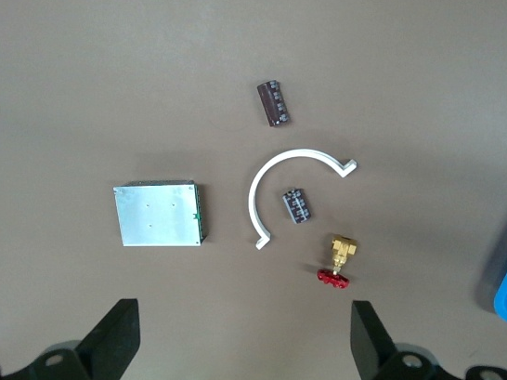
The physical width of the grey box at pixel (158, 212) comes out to 0.13 m.
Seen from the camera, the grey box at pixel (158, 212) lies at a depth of 0.56 m.
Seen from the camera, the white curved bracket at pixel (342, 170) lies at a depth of 0.52 m.
